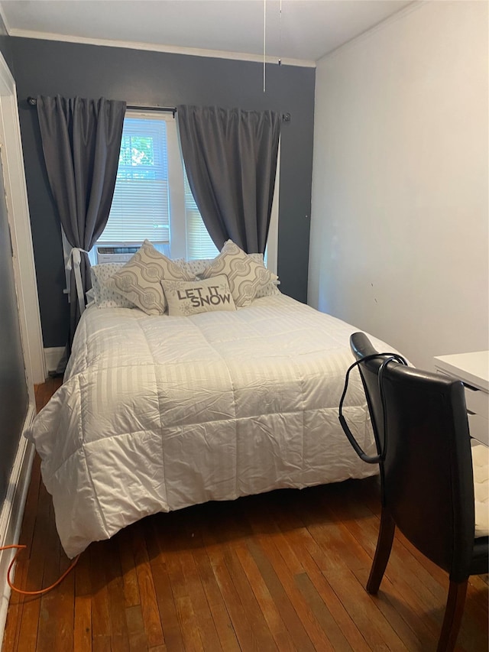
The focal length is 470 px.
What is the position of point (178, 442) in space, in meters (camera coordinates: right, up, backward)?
(-0.26, -0.46, -1.86)

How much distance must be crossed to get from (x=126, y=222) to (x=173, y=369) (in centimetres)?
224

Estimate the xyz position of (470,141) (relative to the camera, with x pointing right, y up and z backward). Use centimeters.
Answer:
(120, 98, -252)

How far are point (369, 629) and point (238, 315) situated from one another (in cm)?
180

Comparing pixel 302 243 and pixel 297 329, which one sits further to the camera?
pixel 302 243

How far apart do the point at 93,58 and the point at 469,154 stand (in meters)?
2.70

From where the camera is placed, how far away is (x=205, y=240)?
405cm

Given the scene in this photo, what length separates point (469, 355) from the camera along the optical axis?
5.94 feet

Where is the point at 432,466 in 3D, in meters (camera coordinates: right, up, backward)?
(0.48, -0.36, -1.21)

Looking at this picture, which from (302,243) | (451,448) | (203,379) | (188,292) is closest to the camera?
(451,448)

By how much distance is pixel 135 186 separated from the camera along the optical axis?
3.79 m

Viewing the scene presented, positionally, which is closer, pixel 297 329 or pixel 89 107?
pixel 297 329

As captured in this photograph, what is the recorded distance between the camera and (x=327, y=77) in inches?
151

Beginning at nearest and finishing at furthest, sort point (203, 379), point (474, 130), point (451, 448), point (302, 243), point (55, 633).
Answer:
point (451, 448) < point (55, 633) < point (203, 379) < point (474, 130) < point (302, 243)

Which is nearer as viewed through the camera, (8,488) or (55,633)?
(55,633)

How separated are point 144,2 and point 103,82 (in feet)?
2.66

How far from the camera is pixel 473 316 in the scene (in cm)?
257

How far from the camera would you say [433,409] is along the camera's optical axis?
113 centimetres

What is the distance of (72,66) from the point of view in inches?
136

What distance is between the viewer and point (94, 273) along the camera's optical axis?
11.1ft

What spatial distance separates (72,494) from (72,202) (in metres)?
2.45

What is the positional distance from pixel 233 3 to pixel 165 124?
111cm

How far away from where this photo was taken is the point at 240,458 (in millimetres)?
1965
